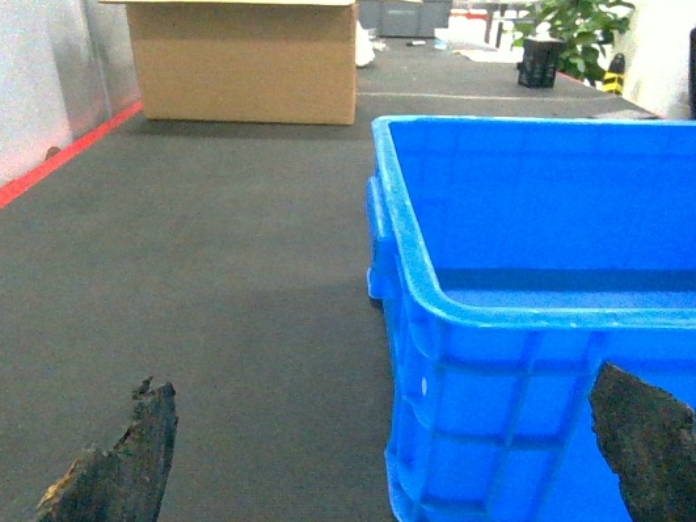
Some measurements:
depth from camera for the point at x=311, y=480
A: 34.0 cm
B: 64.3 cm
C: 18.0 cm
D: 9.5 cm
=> A
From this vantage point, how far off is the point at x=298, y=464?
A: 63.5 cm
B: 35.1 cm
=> B
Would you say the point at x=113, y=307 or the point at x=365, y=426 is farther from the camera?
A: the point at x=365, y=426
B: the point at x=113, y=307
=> B
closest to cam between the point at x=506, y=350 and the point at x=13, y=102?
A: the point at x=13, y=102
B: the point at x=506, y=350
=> B
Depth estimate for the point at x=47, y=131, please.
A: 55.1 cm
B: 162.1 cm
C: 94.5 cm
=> C
